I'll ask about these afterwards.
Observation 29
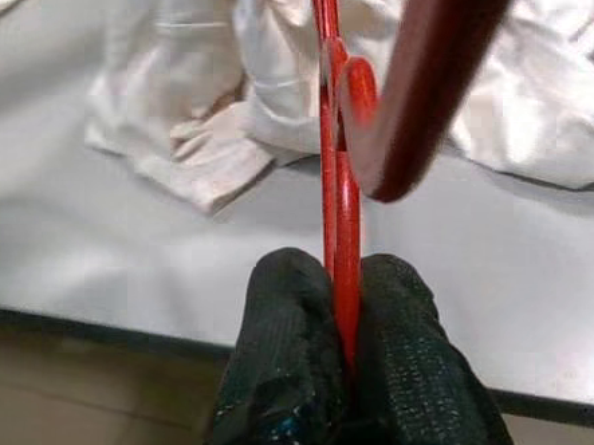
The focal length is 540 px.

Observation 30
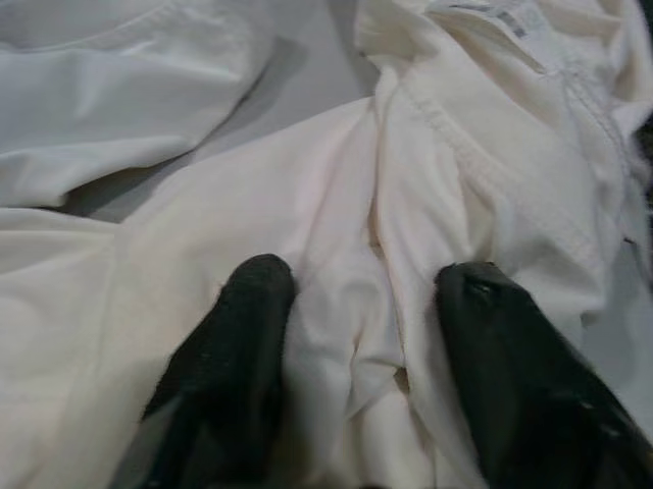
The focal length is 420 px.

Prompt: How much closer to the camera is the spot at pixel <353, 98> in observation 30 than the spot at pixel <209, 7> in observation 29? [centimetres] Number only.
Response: 11.6

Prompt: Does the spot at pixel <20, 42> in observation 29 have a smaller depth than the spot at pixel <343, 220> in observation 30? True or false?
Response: False

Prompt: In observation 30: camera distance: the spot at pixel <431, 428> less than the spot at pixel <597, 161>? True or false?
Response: True

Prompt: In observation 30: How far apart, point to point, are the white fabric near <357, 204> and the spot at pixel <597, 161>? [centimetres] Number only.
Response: 7.4

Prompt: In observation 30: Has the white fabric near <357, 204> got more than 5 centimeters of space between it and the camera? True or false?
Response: True

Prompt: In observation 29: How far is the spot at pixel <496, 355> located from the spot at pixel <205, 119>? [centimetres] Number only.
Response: 21.0

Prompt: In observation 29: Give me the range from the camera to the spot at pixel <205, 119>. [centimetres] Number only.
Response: 32.8

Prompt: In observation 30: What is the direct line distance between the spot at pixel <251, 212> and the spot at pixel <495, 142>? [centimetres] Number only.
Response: 7.3

